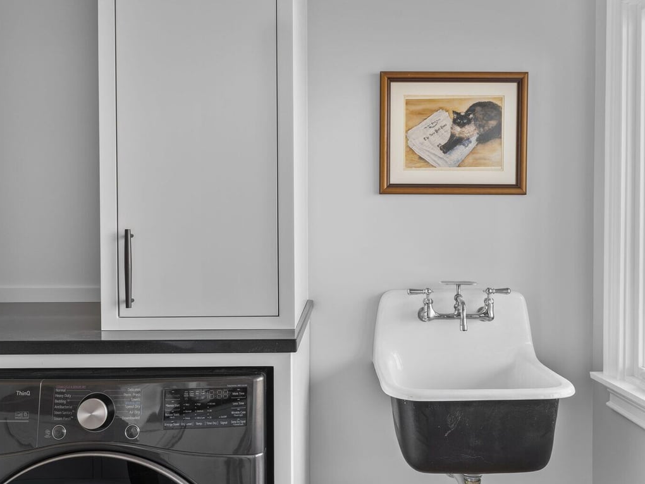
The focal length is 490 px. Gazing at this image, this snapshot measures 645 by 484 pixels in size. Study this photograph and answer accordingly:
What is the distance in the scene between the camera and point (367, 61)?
1698 millimetres

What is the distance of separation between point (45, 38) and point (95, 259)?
2.53ft

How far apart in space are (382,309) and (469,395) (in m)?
0.48

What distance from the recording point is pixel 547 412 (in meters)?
1.28

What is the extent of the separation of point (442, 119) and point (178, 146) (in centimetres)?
91

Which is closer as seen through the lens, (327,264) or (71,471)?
(71,471)

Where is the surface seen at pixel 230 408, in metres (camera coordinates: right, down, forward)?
(-0.20, 0.36, 1.09)

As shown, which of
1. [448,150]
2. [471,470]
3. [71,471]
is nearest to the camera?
[71,471]

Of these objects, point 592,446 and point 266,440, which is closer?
point 266,440

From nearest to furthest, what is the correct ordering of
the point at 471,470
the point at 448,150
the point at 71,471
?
the point at 71,471, the point at 471,470, the point at 448,150

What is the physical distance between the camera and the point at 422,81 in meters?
1.68

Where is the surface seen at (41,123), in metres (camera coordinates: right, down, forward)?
(-0.96, -0.41, 1.73)

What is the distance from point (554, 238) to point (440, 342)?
54cm

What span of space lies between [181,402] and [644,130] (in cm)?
153

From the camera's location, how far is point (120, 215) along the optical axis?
4.05ft

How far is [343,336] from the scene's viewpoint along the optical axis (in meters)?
1.73

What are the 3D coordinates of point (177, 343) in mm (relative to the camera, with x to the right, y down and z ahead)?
(-327, 229, 1124)

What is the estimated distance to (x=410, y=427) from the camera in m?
1.33

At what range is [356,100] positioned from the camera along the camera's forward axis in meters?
1.70

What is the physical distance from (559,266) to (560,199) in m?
0.23

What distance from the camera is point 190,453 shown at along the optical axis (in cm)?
108

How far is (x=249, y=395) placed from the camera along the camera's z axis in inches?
42.7
